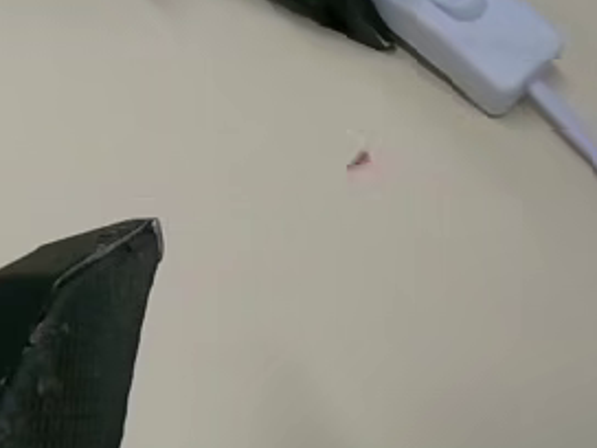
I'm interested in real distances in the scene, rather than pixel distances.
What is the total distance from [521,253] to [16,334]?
155mm

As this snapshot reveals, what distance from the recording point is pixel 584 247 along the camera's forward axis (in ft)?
0.680

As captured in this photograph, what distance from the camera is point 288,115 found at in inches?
8.78

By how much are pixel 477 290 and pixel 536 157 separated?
0.042 m

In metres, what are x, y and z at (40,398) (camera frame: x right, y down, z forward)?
(-0.020, 0.014, 0.071)

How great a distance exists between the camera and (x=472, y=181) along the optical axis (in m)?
0.215

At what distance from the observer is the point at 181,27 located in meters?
0.235

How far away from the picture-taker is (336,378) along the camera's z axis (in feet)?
0.624

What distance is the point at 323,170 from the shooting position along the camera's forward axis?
0.216 meters

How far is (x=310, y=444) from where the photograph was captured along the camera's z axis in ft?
0.598

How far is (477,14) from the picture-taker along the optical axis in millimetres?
228

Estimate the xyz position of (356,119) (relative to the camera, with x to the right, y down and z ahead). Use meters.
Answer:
(0.015, -0.027, 0.223)

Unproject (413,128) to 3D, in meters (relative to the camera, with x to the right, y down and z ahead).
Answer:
(0.030, -0.025, 0.222)

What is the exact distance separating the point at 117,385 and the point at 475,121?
154mm

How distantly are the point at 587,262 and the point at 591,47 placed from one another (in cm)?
7.0

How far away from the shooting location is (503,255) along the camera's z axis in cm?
20.6
